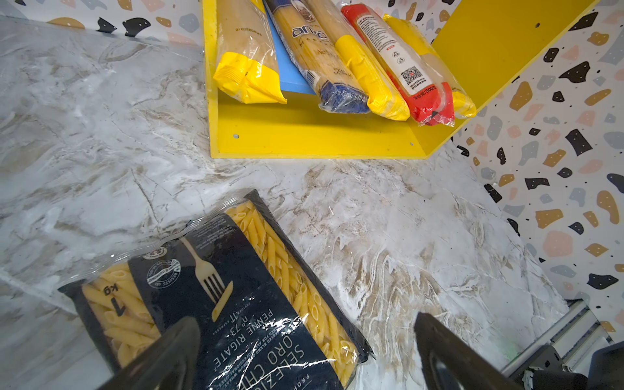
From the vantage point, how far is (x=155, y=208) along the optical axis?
29.8 cm

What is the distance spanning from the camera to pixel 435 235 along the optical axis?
44.7cm

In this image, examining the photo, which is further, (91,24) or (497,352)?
(91,24)

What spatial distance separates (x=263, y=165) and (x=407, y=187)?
31.7 centimetres

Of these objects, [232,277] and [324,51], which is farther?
[324,51]

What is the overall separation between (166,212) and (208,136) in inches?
5.79

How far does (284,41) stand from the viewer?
306mm

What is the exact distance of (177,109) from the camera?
384 mm

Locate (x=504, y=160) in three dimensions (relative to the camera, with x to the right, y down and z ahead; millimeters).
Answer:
(546, -120, 610)

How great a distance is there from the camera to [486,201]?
0.567 m

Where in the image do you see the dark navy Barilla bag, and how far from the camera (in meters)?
[236, 304], 0.227 meters

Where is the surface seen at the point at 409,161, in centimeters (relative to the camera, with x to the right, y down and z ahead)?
(24.8, -10.1, 53.6)

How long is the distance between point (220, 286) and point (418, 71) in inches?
15.03

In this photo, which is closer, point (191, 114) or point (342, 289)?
point (342, 289)

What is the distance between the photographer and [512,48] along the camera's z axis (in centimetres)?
38.6

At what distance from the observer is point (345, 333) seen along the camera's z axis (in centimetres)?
25.6

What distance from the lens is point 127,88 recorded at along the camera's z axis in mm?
370

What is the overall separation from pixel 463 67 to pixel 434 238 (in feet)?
1.121
